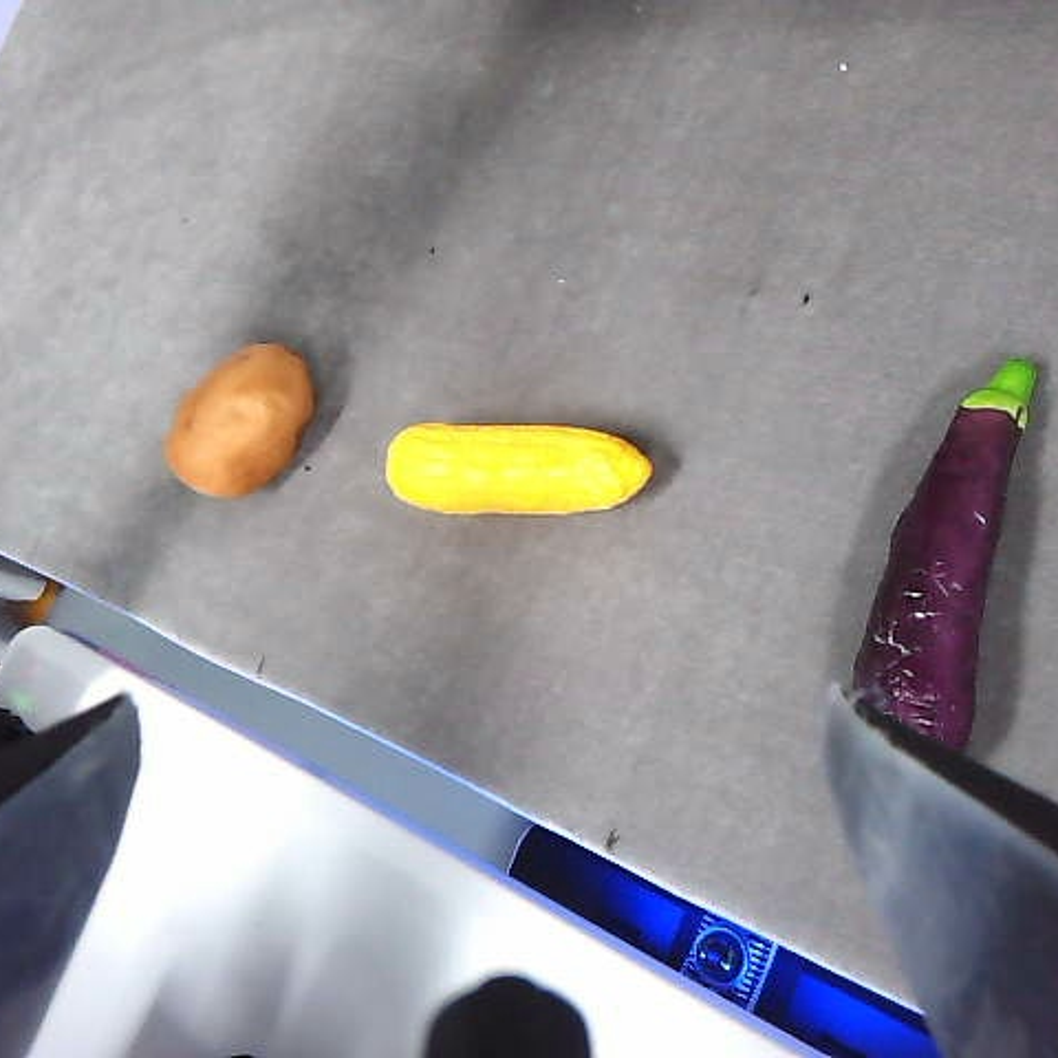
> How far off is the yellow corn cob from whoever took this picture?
0.462 m
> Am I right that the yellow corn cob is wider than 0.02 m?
yes
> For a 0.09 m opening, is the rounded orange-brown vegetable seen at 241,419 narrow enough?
yes
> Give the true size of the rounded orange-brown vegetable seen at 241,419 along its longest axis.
0.093 m
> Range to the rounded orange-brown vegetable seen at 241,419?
0.526 m
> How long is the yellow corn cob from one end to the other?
0.129 m
